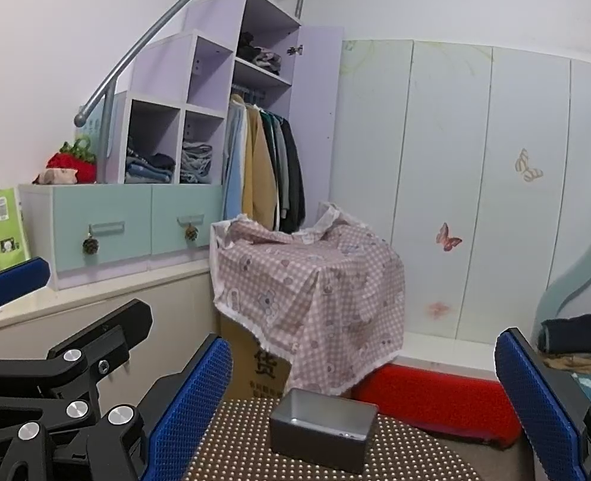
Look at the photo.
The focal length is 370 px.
Can you tell if the spot at pixel x=192, y=121 is more than 2 metres away from the camera? (yes/no)
=> No.
Using depth, how far is the spot at pixel x=269, y=204 from the spot at pixel x=192, y=121, in meters?
=> 0.5 metres.
What's the distance from my viewpoint to the spot at pixel x=269, y=204, in meters?
=> 1.6 metres.
For this image, is the spot at pixel x=500, y=77 less than 3 metres away from the camera? (yes/no)
=> Yes.
The spot at pixel x=427, y=93 — depth, in meters?
=> 1.6 metres.
What distance is the spot at pixel x=502, y=254 from the camera at, in meters?
=> 1.5 metres.
Depth to the spot at pixel x=371, y=205, please. Measure in meters.
=> 1.8 metres.
